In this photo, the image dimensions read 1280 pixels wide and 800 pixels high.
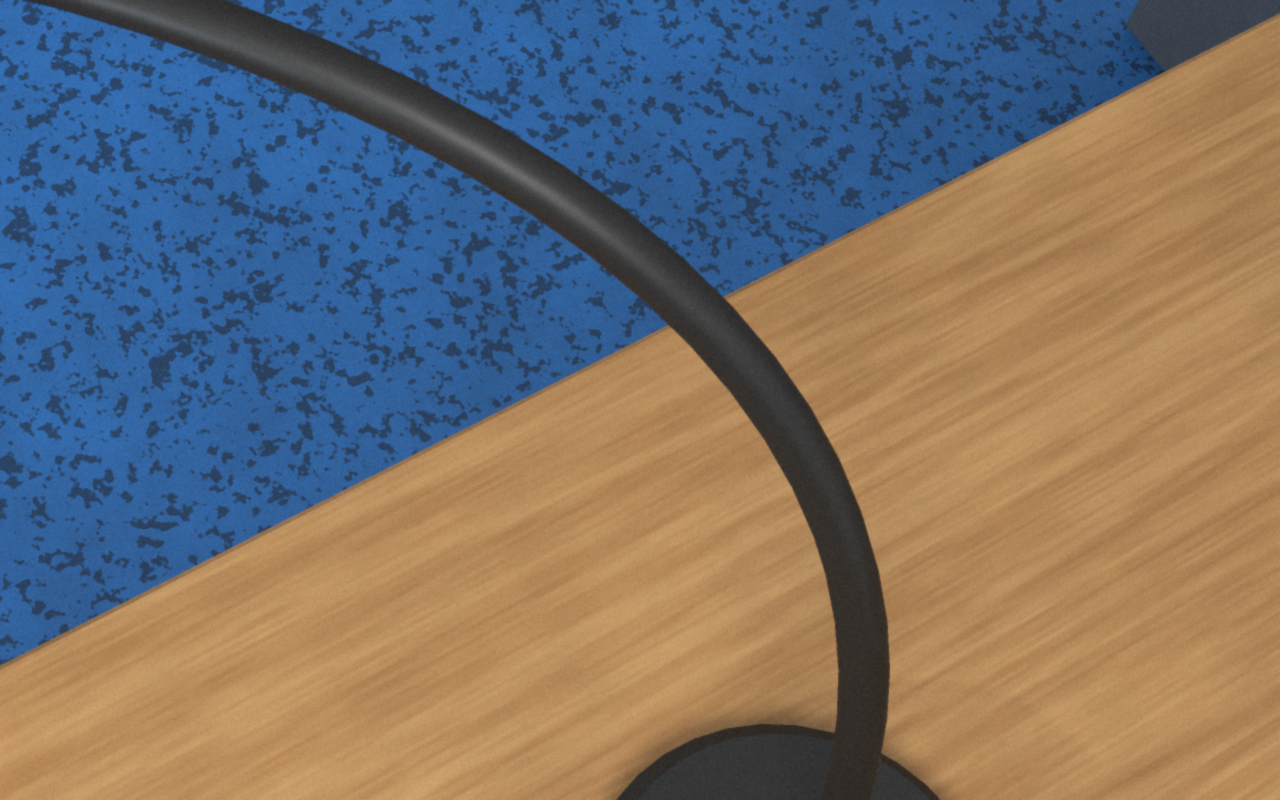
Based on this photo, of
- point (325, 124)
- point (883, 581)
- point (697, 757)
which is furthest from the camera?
point (325, 124)

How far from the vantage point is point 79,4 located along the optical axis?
64.4 centimetres

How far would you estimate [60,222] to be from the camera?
1.698 meters

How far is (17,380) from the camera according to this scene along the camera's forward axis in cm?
164.7

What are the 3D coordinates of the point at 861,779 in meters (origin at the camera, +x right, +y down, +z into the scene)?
(0.052, 0.089, 0.771)

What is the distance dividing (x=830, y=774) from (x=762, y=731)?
9.9 cm

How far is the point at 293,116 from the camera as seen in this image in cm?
175.8

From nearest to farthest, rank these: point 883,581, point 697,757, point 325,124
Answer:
1. point 697,757
2. point 883,581
3. point 325,124

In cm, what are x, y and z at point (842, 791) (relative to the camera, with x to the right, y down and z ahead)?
(4.8, 9.2, 77.7)

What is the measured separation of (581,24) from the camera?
5.991 ft

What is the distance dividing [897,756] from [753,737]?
48 millimetres

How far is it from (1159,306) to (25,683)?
0.357 metres

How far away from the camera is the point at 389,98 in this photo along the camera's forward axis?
2.079 ft

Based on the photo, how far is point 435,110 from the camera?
634 mm

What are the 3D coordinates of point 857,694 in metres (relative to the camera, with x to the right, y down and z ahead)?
(0.049, 0.066, 0.738)

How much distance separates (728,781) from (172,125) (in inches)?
37.37

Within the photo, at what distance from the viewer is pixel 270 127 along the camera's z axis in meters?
1.752

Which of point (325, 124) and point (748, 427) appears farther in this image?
point (325, 124)

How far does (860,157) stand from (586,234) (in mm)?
1188

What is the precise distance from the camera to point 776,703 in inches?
35.40

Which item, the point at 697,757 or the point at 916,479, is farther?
the point at 916,479

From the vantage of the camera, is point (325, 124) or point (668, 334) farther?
point (325, 124)

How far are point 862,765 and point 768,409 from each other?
13.3 cm
